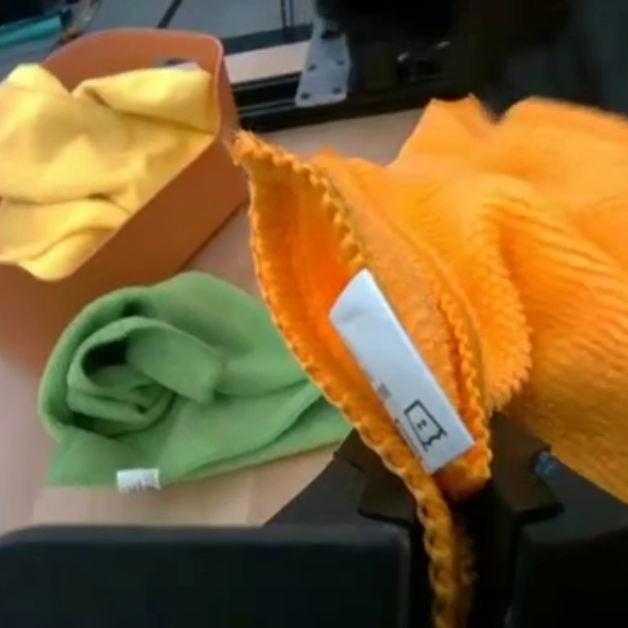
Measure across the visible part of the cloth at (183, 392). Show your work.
True size ≈ 11.6 cm
Opposite edges: (157, 285), (204, 475)
Apparent size = √((204 - 157)² + (475 - 285)²) = 196 px
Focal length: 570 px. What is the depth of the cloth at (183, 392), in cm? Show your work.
Distance = focal length · true size / apparent size = 570 · 11.6 / 196 = 33.7 cm
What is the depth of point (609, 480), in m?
0.112
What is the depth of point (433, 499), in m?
0.070
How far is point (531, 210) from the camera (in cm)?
11.3
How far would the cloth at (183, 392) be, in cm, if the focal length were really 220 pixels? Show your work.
Distance = focal length · true size / apparent size = 220 · 11.6 / 196 = 13.0 cm
